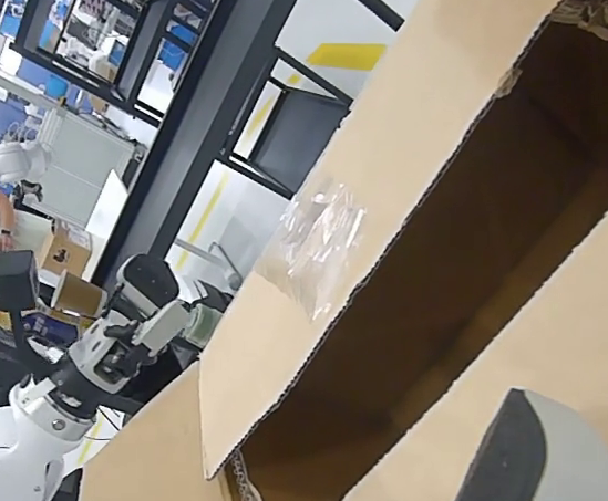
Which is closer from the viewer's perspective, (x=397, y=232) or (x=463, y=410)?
(x=463, y=410)

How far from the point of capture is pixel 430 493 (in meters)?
0.14

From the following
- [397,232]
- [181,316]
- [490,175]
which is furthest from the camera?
[181,316]

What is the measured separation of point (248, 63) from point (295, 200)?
0.49m

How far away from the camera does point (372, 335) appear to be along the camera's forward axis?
0.33m

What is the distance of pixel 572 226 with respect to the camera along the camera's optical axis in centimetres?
32.6

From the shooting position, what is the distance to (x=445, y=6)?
265 mm

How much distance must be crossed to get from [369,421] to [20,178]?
1.44 m

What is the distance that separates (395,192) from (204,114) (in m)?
0.63

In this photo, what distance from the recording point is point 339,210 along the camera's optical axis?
262 mm

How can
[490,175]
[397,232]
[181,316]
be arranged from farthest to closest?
[181,316]
[490,175]
[397,232]

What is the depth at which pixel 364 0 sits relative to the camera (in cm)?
111.1

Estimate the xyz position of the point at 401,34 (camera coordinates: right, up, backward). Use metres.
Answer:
(0.046, 0.102, -0.292)

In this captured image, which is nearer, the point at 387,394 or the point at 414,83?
the point at 414,83

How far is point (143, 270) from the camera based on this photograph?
511mm

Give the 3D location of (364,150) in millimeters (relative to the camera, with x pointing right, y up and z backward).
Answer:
(27, 43, -271)

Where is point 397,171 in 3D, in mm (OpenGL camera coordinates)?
(37, 29, -237)

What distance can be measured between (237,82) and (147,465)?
0.58 meters

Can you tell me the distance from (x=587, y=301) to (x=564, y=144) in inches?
7.84

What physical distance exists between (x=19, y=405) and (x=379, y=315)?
1.088 ft

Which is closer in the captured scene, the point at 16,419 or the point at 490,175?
the point at 490,175

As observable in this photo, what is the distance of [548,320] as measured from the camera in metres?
0.14

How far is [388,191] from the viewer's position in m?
0.23
